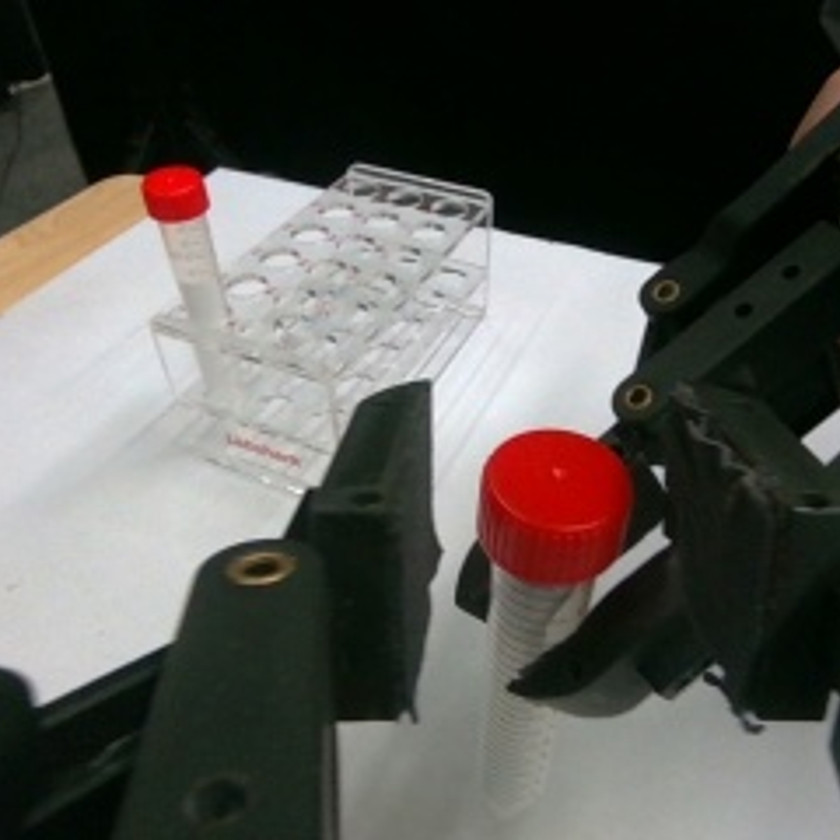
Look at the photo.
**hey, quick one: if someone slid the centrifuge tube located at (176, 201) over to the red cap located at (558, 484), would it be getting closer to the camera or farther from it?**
closer

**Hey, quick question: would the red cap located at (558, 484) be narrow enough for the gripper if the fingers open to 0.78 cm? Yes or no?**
no

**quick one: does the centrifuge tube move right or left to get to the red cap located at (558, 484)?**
right

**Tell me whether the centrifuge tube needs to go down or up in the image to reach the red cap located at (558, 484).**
down

